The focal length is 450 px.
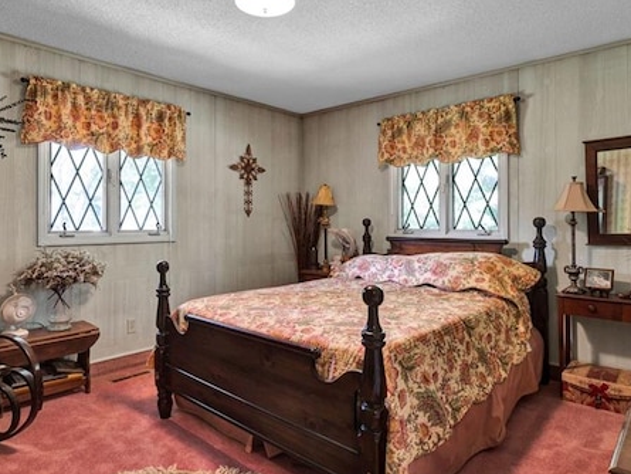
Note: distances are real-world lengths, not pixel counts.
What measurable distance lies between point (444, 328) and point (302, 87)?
2.92m

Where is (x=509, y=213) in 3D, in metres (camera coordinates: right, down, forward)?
(1.65, -0.20, 3.93)

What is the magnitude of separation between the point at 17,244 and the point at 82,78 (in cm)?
141

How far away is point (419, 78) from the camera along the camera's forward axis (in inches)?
163

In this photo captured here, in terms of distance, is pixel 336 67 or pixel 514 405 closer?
pixel 514 405

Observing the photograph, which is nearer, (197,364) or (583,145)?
(197,364)

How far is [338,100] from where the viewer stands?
484 centimetres

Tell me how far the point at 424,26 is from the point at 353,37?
19.4 inches

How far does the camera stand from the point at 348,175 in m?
5.02

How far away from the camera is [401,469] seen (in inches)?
71.5

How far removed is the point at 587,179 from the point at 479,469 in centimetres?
232

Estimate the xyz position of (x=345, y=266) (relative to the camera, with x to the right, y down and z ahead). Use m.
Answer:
(0.26, 0.26, 4.16)

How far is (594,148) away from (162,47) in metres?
3.35

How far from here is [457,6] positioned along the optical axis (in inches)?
108

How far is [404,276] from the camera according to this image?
11.9ft

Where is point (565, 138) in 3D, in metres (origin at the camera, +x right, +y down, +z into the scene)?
(1.96, -0.78, 3.63)

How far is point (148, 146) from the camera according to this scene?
3885mm

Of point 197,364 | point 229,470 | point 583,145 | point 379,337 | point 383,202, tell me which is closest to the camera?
point 379,337

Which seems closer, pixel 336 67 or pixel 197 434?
pixel 197 434

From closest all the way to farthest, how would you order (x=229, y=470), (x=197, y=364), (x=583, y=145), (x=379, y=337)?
(x=379, y=337) < (x=229, y=470) < (x=197, y=364) < (x=583, y=145)

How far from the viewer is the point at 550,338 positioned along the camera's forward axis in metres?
3.76

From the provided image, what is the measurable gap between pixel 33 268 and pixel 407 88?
142 inches

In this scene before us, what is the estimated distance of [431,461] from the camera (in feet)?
6.75
